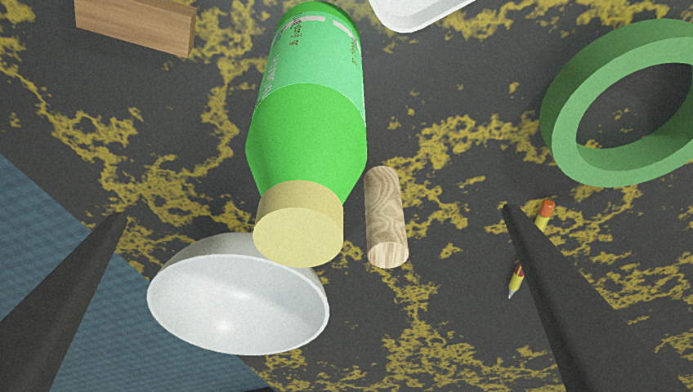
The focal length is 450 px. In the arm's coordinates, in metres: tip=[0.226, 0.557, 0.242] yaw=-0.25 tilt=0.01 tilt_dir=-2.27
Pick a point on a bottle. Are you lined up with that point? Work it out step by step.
Bottle: pixel (307, 135)
Going straight down, the gripper lands at: (328, 0)
Error right in the picture ≈ -0.005 m
Error up in the picture ≈ -0.005 m
Picture right, in the arm's axes = (cos(yaw), sin(yaw)) = (cos(-0.25), sin(-0.25)) = (0.969, -0.247)
Picture up, in the arm's axes = (-sin(yaw), cos(yaw)) = (0.247, 0.969)
Move = error right * picture right + error up * picture up = -0.005 * (0.969, -0.247) + (-0.005) * (0.247, 0.969) = (-0.006, -0.004) m
Target = tip + move = (0.226, 0.557) + (-0.006, -0.004) = (0.220, 0.553) m
Distance to move = sqrt((-0.006)^2 + (-0.004)^2) = 0.007 m
Lined up (within 0.02 m)? 0.007 < 0.02, so yes
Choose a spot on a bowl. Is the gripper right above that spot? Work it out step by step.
Bowl: pixel (237, 298)
Going straight down, the gripper lands at: (328, 0)
Error right in the picture ≈ -0.095 m
Error up in the picture ≈ -0.260 m
Picture right, in the arm's axes = (cos(yaw), sin(yaw)) = (cos(-0.25), sin(-0.25)) = (0.969, -0.247)
Picture up, in the arm's axes = (-sin(yaw), cos(yaw)) = (0.247, 0.969)
Move = error right * picture right + error up * picture up = -0.095 * (0.969, -0.247) + (-0.260) * (0.247, 0.969) = (-0.156, -0.228) m
Target = tip + move = (0.226, 0.557) + (-0.156, -0.228) = (0.070, 0.329) m
Distance to move = sqrt((-0.156)^2 + (-0.228)^2) = 0.276 m
Lined up (within 0.02 m)? 0.276 >= 0.02, so no
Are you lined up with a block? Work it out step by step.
Block: pixel (141, 22)
Going straight down, the gripper lands at: (328, 0)
Error right in the picture ≈ -0.098 m
Error up in the picture ≈ -0.004 m
Picture right, in the arm's axes = (cos(yaw), sin(yaw)) = (cos(-0.25), sin(-0.25)) = (0.969, -0.247)
Picture up, in the arm's axes = (-sin(yaw), cos(yaw)) = (0.247, 0.969)
Move = error right * picture right + error up * picture up = -0.098 * (0.969, -0.247) + (-0.004) * (0.247, 0.969) = (-0.096, 0.020) m
Target = tip + move = (0.226, 0.557) + (-0.096, 0.020) = (0.130, 0.577) m
Distance to move = sqrt((-0.096)^2 + 0.020^2) = 0.098 m
Lined up (within 0.02 m)? 0.098 >= 0.02, so no
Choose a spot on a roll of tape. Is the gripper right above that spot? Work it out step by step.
Roll of tape: pixel (593, 79)
Going straight down, the gripper lands at: (328, 0)
Error right in the picture ≈ 0.145 m
Error up in the picture ≈ -0.037 m
Picture right, in the arm's axes = (cos(yaw), sin(yaw)) = (cos(-0.25), sin(-0.25)) = (0.969, -0.247)
Picture up, in the arm's axes = (-sin(yaw), cos(yaw)) = (0.247, 0.969)
Move = error right * picture right + error up * picture up = 0.145 * (0.969, -0.247) + (-0.037) * (0.247, 0.969) = (0.131, -0.072) m
Target = tip + move = (0.226, 0.557) + (0.131, -0.072) = (0.357, 0.485) m
Distance to move = sqrt(0.131^2 + (-0.072)^2) = 0.149 m
Lined up (within 0.02 m)? 0.149 >= 0.02, so no
